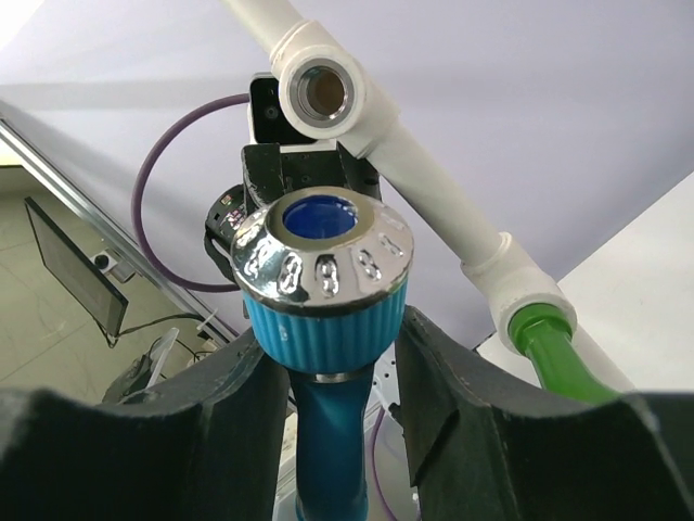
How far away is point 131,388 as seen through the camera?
728 mm

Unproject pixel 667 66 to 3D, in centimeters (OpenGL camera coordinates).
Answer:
(55.1, 34.4, -72.4)

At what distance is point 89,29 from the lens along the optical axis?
0.680 meters

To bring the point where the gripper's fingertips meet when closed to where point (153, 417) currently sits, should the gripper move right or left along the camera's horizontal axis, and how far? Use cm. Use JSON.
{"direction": "left", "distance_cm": 1.8}

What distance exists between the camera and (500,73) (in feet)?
2.356

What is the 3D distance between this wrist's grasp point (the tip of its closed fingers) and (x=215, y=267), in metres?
0.688

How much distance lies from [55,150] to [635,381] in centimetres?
94.7

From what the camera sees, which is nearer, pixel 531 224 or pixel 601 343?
pixel 601 343

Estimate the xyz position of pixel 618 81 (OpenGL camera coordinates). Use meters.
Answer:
(0.470, 0.320, -0.728)

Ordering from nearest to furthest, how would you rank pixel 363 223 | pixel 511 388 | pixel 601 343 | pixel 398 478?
pixel 511 388 → pixel 363 223 → pixel 601 343 → pixel 398 478

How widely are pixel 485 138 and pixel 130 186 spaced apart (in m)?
0.637

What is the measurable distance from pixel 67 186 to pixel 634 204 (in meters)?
1.026

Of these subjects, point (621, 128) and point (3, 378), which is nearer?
point (621, 128)

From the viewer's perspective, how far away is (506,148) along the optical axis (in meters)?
0.747

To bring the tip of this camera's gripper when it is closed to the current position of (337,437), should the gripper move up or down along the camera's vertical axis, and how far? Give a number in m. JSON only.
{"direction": "down", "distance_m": 0.030}

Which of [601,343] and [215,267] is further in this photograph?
[215,267]

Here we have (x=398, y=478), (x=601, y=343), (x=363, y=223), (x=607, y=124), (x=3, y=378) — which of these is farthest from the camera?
(x=3, y=378)

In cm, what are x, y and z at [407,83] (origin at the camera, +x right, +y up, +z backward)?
(10.0, 31.1, -71.6)

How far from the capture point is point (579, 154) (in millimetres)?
754

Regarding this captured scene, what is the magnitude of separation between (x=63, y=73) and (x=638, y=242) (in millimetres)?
975

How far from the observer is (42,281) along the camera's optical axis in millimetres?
3017

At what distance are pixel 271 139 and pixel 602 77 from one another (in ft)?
2.314

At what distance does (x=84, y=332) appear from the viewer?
297.5 centimetres

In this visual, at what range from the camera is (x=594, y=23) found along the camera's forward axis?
0.705 meters

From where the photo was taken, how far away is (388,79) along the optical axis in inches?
28.10

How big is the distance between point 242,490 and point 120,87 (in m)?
0.804

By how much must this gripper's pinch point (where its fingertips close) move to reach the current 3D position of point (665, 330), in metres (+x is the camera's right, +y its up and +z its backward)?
(0.382, -0.060, -0.353)
